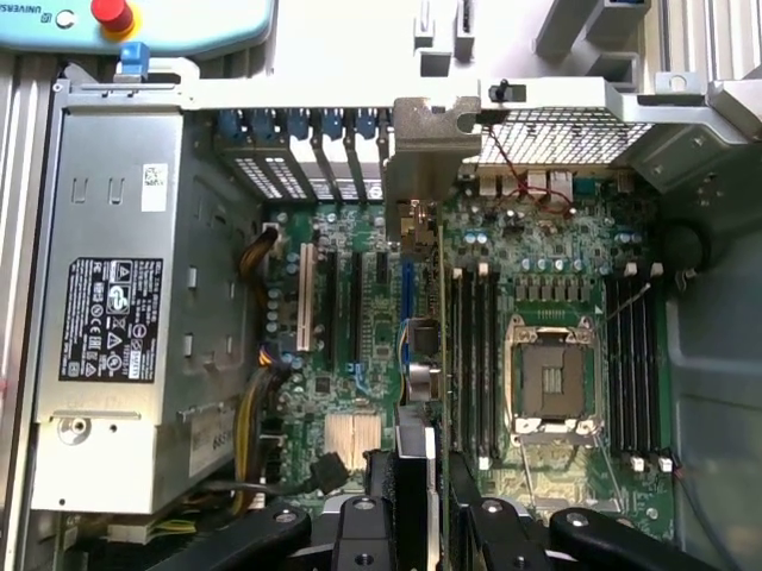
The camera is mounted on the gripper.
Please report the distance between the lens and the CPU socket at pixel (551, 407). (in centimeters) Just the number. Answer: 36.6
The CPU socket at pixel (551, 407) width in centimeters? Just the number. Answer: 7.7
